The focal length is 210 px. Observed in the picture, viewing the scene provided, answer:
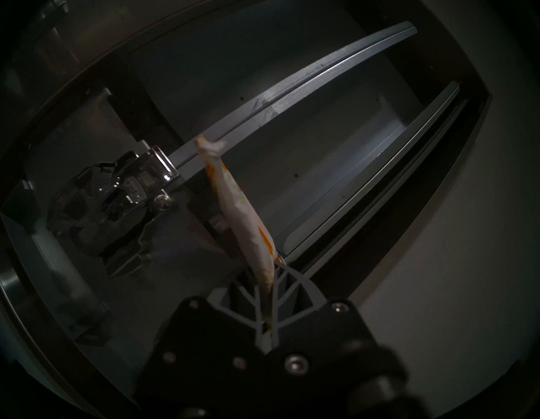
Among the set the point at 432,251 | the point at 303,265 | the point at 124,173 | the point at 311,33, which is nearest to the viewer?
the point at 124,173

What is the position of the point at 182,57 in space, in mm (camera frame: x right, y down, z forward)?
(-110, -198, 243)

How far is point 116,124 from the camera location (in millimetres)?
145

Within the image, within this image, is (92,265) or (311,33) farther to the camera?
(311,33)

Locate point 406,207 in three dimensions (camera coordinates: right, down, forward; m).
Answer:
(0.134, 0.000, 0.183)

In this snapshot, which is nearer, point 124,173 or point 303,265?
point 124,173

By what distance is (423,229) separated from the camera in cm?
24.2

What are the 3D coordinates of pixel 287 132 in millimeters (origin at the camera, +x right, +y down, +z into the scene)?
(28, -99, 268)

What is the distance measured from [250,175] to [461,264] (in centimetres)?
34.0

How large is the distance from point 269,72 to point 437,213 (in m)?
0.300

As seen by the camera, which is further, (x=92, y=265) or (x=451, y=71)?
(x=451, y=71)

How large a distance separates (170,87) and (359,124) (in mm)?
267

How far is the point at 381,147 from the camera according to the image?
0.969 ft

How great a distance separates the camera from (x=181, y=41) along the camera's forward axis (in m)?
0.243

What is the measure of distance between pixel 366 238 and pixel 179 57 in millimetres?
313

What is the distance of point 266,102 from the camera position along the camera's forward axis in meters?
0.178

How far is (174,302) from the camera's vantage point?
0.466 feet

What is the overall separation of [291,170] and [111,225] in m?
0.204

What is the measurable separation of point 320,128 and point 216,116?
0.140 meters

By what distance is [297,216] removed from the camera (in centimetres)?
26.3

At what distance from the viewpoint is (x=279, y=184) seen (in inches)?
10.28

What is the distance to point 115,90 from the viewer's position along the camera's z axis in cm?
15.6

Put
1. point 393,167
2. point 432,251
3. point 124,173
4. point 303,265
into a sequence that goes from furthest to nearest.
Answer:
point 432,251 > point 393,167 > point 303,265 > point 124,173
